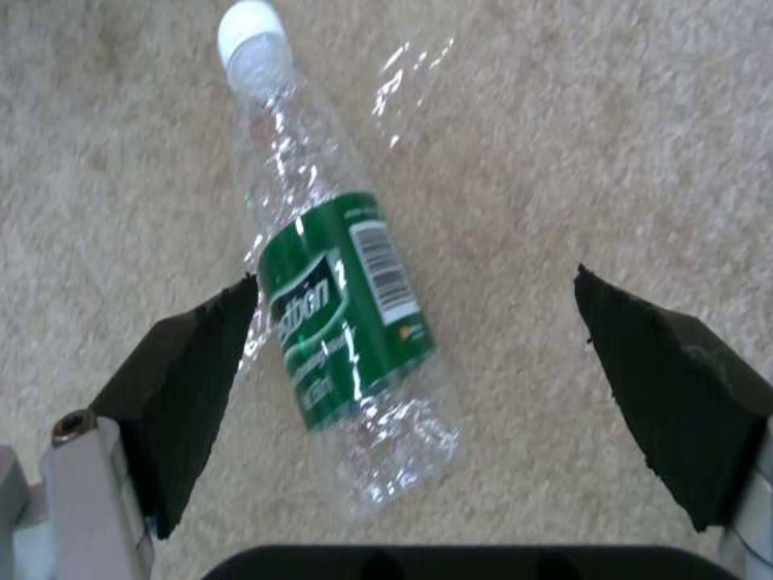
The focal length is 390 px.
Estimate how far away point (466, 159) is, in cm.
21.3
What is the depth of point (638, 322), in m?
0.095
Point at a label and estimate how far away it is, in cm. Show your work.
Position in the image: (347, 319)
Edge pixels: (276, 334), (409, 280)
Span in the image = sqrt((409 - 276)**2 + (334 - 280)**2) = 144 px
Real span ~ 5.4 cm
Depth = focal length * real span / span in the image = 390 * 5.4 / 144 = 14.6 cm
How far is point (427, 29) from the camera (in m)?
0.220
